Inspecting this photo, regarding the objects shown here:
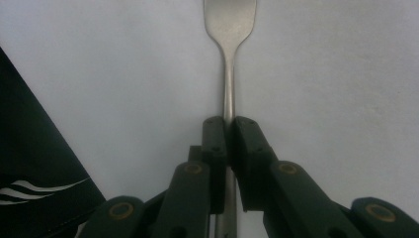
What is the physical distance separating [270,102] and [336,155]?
47 millimetres

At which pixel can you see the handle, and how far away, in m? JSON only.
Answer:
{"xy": [228, 99], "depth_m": 0.100}

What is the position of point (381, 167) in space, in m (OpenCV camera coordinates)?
(0.094, 0.026, 0.116)

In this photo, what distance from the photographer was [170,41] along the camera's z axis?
0.102 m

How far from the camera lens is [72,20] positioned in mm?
99

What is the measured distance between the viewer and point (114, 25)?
0.100m

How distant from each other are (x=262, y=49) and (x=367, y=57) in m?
0.052

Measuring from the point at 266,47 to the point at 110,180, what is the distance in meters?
0.106

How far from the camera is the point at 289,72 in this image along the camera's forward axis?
0.106 meters

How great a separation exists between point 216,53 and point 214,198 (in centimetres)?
6.4

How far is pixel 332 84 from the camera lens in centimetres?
10.7

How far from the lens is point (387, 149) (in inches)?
4.49

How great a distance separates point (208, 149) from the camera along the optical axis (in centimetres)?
7.3

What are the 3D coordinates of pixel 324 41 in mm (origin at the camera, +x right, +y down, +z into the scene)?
(56, -37, 103)

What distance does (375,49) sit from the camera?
0.342ft
